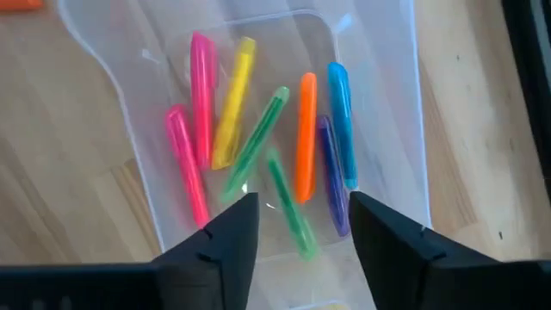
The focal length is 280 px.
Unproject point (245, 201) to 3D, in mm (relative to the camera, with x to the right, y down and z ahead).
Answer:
(-12, 16, 95)

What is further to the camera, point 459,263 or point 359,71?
point 359,71

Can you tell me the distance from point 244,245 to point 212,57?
14.2cm

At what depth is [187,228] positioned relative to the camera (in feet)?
0.676

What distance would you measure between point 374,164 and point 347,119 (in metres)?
0.042

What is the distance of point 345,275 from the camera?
221 millimetres

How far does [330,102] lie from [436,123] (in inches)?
3.21

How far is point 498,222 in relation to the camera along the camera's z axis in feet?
0.727

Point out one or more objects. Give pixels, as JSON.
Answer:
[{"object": "clear bin", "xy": [392, 102]}]

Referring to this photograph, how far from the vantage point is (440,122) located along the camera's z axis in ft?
0.670

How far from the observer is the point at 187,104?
0.190 m

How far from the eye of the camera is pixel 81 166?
0.193 m

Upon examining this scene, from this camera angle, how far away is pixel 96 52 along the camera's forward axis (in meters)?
0.182

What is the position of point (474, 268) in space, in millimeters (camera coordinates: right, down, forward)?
(32, 19, 46)

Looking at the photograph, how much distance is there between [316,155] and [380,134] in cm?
5.0

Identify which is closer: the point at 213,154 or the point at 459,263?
the point at 459,263

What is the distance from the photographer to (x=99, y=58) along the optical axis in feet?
0.599

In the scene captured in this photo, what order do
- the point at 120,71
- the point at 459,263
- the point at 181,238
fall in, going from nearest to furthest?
1. the point at 459,263
2. the point at 120,71
3. the point at 181,238
